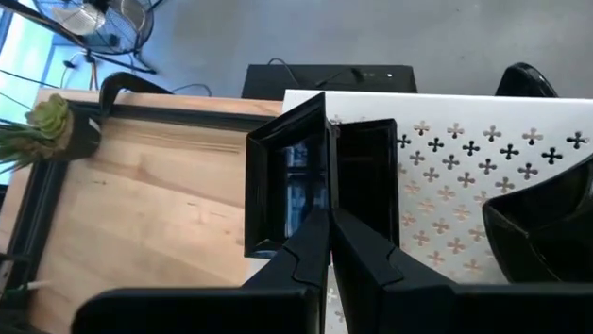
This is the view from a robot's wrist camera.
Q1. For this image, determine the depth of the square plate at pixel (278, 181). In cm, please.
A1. ~14.7 cm.

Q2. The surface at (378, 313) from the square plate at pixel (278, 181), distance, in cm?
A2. ~9.3 cm.

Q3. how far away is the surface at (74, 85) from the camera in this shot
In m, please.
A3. ~2.192 m.

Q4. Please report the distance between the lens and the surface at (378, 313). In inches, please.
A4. ~2.4 in.

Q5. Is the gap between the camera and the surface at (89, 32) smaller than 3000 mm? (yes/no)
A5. Yes.

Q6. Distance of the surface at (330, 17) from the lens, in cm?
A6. ~137.8 cm.

